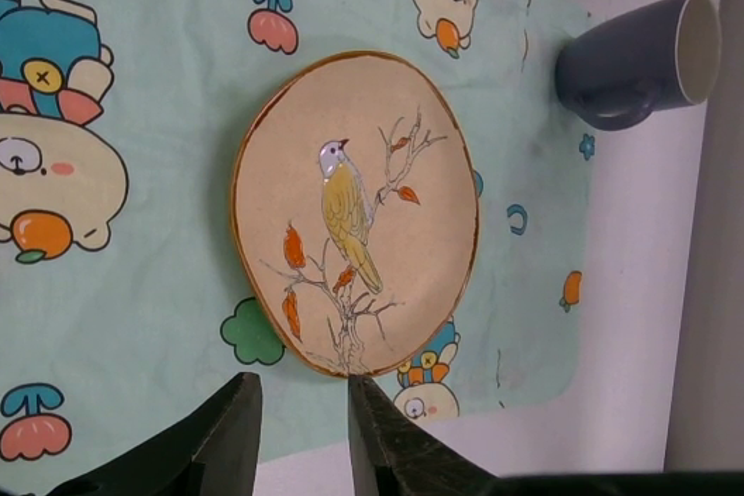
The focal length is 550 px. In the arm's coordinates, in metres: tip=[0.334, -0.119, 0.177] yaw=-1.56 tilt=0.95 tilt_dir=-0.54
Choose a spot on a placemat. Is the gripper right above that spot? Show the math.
Placemat: pixel (59, 290)
Going straight down, the gripper lands at: (119, 325)
Error right in the image ≈ -0.028 m
Error up in the image ≈ 0.019 m
Image right, in the arm's axes = (cos(yaw), sin(yaw)) = (cos(-1.56), sin(-1.56)) = (0.011, -1.000)
Image up, in the arm's axes = (-sin(yaw), cos(yaw)) = (1.000, 0.011)
Move = error right × image right + error up × image up = -0.028 × (0.011, -1.000) + 0.019 × (1.000, 0.011) = (0.019, 0.028) m
Target = tip + move = (0.334, -0.119) + (0.019, 0.028) = (0.353, -0.091) m
Length of the move = √(0.019² + 0.028²) = 0.034 m
Lined up (within 0.02 m)? 0.034 ≥ 0.02, so no
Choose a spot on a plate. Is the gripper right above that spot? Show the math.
Plate: pixel (354, 199)
Going straight down, the gripper lands at: (119, 325)
Error right in the image ≈ 0.148 m
Error up in the image ≈ 0.070 m
Image right, in the arm's axes = (cos(yaw), sin(yaw)) = (cos(-1.56), sin(-1.56)) = (0.011, -1.000)
Image up, in the arm's axes = (-sin(yaw), cos(yaw)) = (1.000, 0.011)
Move = error right × image right + error up × image up = 0.148 × (0.011, -1.000) + 0.070 × (1.000, 0.011) = (0.072, -0.147) m
Target = tip + move = (0.334, -0.119) + (0.072, -0.147) = (0.406, -0.266) m
Length of the move = √(0.072² + (-0.147)²) = 0.164 m
Lined up (within 0.02 m)? 0.164 ≥ 0.02, so no
